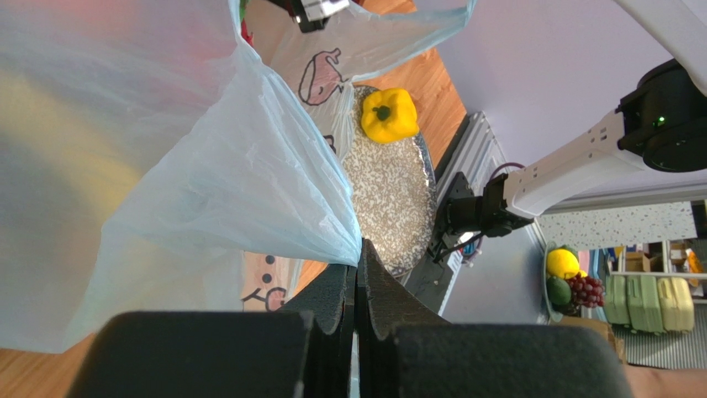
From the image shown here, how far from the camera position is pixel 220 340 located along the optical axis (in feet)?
0.104

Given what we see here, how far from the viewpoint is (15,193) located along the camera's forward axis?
0.244m

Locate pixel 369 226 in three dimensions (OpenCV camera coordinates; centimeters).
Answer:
(1.5, 3.4, 50.3)

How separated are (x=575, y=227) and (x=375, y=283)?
285.9 cm

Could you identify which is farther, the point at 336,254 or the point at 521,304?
the point at 521,304

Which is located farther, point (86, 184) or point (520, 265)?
point (520, 265)

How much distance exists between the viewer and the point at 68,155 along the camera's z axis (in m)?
0.263

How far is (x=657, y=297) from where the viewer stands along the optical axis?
11.295ft

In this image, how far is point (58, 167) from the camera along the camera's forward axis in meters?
0.260

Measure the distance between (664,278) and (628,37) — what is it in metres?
3.991

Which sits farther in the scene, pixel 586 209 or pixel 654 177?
pixel 586 209

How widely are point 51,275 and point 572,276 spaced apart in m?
1.040

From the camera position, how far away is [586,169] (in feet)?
1.386

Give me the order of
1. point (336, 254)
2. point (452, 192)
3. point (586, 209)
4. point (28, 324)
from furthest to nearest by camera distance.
1. point (586, 209)
2. point (452, 192)
3. point (28, 324)
4. point (336, 254)

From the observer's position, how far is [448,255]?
2.108 feet

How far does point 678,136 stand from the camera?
322 millimetres

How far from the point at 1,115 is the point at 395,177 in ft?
1.430

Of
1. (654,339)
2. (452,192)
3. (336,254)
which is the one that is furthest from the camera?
(654,339)

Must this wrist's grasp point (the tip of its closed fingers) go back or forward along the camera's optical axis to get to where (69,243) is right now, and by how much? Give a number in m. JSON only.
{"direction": "forward", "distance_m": 0.110}

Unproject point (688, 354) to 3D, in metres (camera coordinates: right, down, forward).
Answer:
(3.035, 1.398, 3.270)

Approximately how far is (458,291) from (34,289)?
589 mm

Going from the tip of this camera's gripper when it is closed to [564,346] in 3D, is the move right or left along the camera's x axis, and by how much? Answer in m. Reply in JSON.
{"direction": "right", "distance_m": 0.019}

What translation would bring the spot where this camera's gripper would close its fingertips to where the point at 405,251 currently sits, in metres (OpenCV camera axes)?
(0.072, 0.056, 0.400)

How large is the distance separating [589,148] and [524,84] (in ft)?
1.278

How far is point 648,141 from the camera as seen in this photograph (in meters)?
0.349

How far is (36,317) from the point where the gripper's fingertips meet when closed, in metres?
0.251

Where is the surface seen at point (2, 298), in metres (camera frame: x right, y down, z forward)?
(-0.236, 0.063, 0.236)
